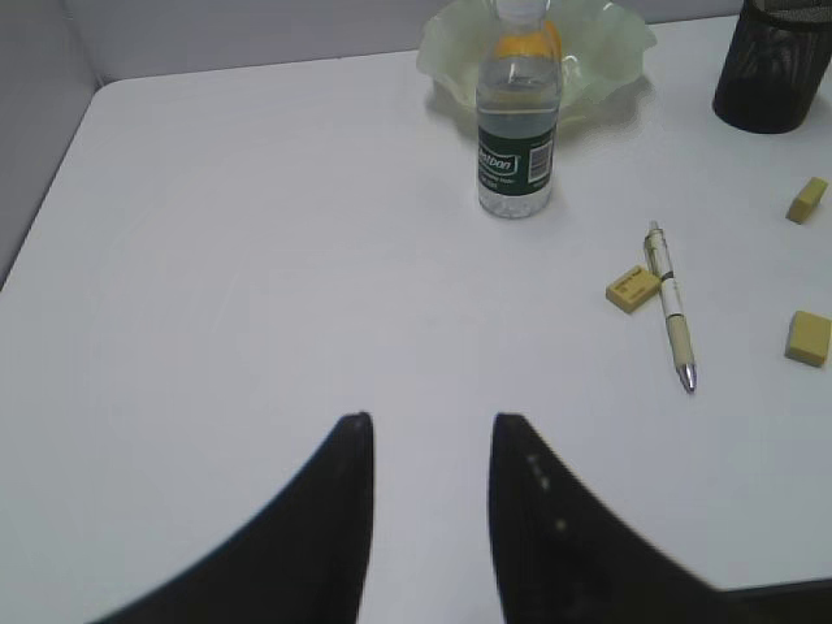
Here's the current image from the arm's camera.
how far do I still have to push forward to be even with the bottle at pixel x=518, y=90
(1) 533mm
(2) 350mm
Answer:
2
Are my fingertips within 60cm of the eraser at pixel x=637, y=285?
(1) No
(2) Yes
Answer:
2
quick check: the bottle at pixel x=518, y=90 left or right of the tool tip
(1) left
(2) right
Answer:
2
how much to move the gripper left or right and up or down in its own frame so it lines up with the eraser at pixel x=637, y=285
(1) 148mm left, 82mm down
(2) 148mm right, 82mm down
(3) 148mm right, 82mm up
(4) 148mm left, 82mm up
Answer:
2
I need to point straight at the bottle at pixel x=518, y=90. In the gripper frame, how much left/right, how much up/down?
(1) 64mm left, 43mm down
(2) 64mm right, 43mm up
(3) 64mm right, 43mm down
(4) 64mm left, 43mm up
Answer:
2
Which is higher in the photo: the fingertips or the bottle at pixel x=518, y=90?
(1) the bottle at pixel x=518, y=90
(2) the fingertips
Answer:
1
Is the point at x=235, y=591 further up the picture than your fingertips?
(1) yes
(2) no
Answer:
2
